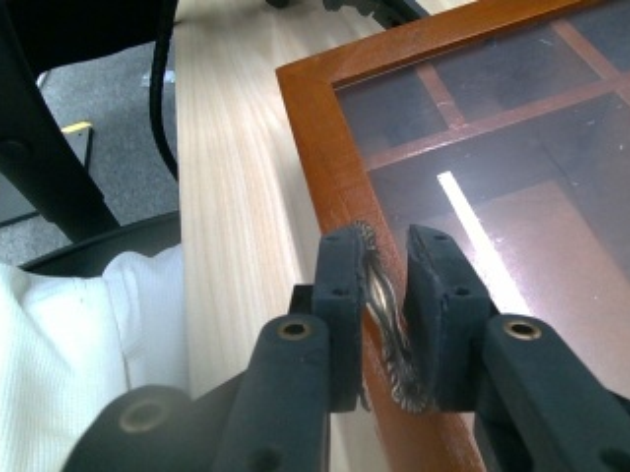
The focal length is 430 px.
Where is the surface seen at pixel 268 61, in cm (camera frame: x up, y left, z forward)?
(12.6, 3.3, 31.3)

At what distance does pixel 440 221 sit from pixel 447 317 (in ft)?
0.294

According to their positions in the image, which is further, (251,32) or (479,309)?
(251,32)

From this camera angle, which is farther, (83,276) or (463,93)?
(83,276)

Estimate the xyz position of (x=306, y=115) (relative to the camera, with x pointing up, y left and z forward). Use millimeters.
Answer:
(52, 3, 185)

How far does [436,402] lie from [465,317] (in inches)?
0.77

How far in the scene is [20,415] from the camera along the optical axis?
0.245m

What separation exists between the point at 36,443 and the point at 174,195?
3.317 feet

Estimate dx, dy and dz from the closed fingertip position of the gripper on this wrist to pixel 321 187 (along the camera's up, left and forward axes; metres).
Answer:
(0.025, 0.014, 0.053)

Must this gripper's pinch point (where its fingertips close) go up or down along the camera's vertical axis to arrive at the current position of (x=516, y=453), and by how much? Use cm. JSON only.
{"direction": "down", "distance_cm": 2.9}

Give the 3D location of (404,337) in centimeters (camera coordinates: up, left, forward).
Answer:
(-2.4, -2.1, 9.8)

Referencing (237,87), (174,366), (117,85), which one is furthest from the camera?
(117,85)

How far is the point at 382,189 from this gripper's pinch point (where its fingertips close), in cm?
6.5

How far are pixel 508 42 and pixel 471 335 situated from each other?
0.561 feet

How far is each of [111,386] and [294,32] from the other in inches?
10.87

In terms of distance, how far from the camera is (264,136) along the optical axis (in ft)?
0.902

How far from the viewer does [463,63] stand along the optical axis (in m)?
0.192

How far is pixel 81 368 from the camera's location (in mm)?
279

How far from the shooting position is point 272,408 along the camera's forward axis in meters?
0.056

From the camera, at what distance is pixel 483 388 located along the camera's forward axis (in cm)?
7.7

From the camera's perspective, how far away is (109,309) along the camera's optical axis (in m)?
0.312

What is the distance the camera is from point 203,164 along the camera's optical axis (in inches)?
10.82

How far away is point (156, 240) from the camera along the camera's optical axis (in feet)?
1.418

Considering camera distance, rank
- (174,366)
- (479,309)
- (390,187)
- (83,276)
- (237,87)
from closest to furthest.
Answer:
(479,309), (390,187), (174,366), (237,87), (83,276)

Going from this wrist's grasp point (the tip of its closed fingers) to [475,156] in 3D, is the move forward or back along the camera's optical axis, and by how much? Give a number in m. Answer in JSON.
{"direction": "forward", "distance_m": 0.059}

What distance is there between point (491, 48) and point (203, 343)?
0.643 ft
